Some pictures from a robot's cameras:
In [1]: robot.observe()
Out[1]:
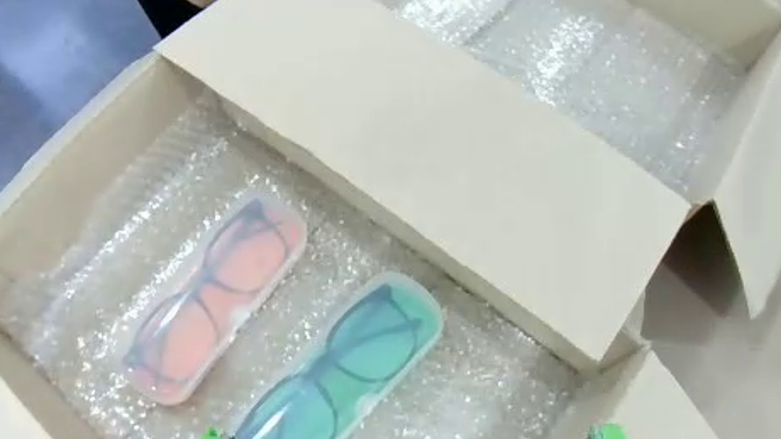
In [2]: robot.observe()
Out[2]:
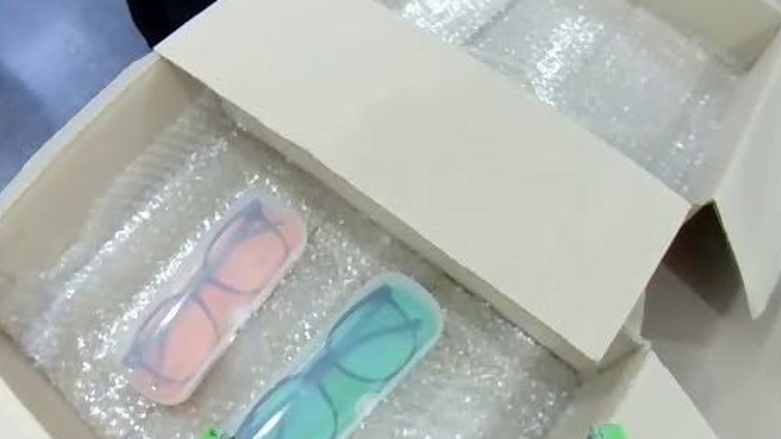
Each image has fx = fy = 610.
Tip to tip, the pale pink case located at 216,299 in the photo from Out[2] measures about 0.173 meters.
